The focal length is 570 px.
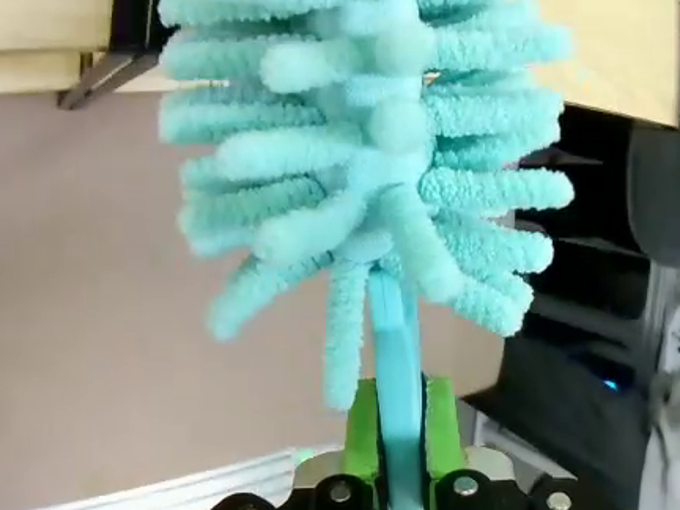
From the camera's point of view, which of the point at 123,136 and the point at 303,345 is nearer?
the point at 123,136

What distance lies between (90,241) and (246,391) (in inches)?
9.47

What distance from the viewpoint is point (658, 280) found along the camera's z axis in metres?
1.439

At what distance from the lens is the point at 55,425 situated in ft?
1.686

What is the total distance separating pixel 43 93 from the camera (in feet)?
1.503

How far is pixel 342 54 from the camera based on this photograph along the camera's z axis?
95mm

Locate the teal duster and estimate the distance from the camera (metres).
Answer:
[372, 128], 0.098 metres

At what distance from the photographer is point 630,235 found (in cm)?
120.3

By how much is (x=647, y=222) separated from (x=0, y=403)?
1.205m

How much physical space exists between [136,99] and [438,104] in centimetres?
47.1

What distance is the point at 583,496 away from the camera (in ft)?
0.319

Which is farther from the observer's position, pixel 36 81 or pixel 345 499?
pixel 36 81

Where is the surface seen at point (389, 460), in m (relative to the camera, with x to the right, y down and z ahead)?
(0.011, 0.046, 0.123)

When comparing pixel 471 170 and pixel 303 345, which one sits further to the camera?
pixel 303 345

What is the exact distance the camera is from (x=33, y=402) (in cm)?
49.9

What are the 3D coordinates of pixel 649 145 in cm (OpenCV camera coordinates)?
(65.4, -24.1, 108.2)

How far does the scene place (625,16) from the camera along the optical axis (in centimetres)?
34.0

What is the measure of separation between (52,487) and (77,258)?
9.61 inches
